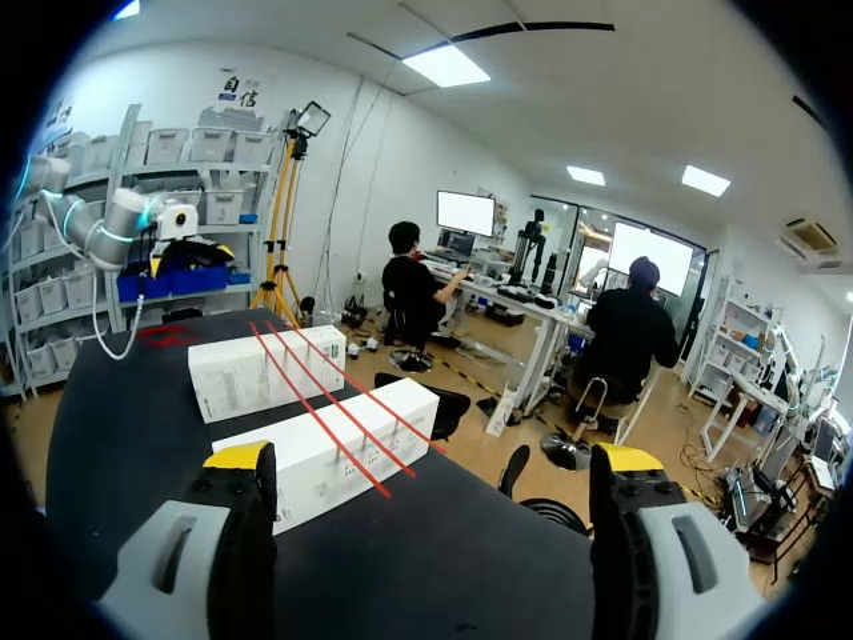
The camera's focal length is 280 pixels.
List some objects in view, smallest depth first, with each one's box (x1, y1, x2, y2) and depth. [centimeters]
1. white cardboard box: [213, 379, 438, 535]; 23.5 cm
2. white cardboard box: [188, 327, 345, 423]; 34.3 cm
3. black office chair: [497, 445, 589, 537]; 70.4 cm
4. black office chair: [375, 372, 472, 441]; 84.8 cm
5. white storage bin: [233, 131, 275, 164]; 128.3 cm
6. white storage bin: [205, 191, 244, 225]; 129.8 cm
7. computer monitor: [437, 191, 496, 237]; 237.1 cm

